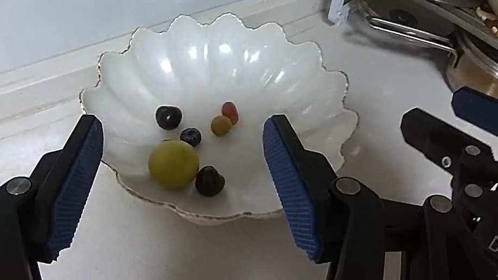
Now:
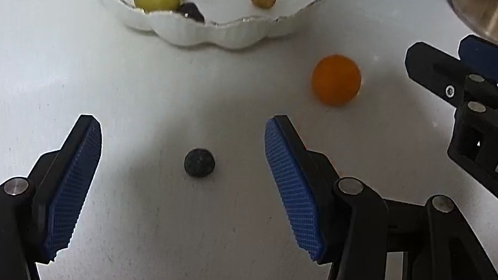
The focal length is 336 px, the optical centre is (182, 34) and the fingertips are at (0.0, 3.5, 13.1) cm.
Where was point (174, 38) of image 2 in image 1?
[197, 216]
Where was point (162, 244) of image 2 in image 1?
out of view
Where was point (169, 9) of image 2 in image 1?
[190, 182]
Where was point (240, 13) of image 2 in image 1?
[254, 156]
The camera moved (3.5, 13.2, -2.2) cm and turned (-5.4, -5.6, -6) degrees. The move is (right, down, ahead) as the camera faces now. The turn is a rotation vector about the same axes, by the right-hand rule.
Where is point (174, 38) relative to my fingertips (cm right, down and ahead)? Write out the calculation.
Match in image 1: (197, 216)
Lens distortion: too large to triangulate
Depth ≈ 29.0 cm
Right of the camera = (x - centre x) × depth / focal length = (174 - 182) × 29.0 / 336 = -0.7 cm
Down from the camera = (y - centre y) × depth / focal length = (38 - 34) × 29.0 / 336 = 0.3 cm
Offset = (right, down, depth) - fingertips = (-0.7, 0.3, 29.0) - (0.0, 3.5, 13.1) = (-0.7, -3.2, 15.9) cm
Is that point where the fingertips would close? no
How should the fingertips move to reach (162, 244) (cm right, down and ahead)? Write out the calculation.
Match in image 1: out of view, so can't triangulate
Depth ≈ 18.6 cm
Right of the camera ≈ -1.3 cm
Down from the camera ≈ 13.5 cm
Offset = (right, down, depth) - fingertips = (-1.3, 13.5, 18.6) - (0.0, 3.5, 13.1) = (-1.3, 10.0, 5.5) cm
Is that point where the fingertips would close? no
